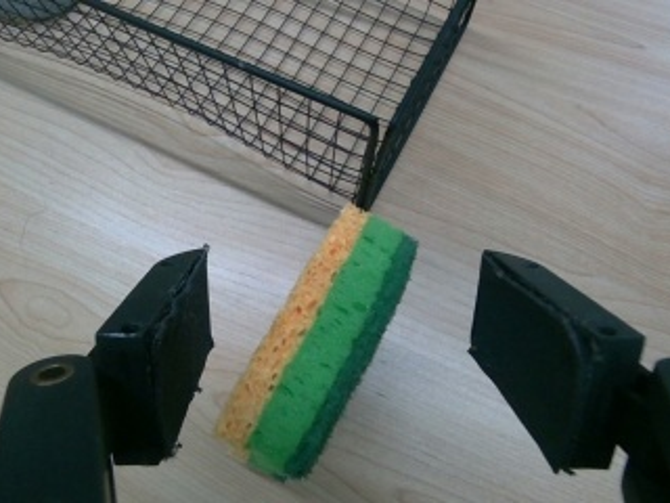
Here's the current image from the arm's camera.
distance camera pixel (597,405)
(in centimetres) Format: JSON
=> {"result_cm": 7.2}
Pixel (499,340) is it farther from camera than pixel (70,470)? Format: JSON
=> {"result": true}
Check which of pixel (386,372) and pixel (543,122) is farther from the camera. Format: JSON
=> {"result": "pixel (543,122)"}
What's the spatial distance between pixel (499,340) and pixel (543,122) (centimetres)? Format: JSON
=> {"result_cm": 20.5}
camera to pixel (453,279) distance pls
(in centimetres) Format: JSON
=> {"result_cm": 22.7}
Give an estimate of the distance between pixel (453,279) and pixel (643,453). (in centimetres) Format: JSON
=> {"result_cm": 16.1}
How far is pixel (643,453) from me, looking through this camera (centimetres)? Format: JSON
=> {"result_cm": 6.8}
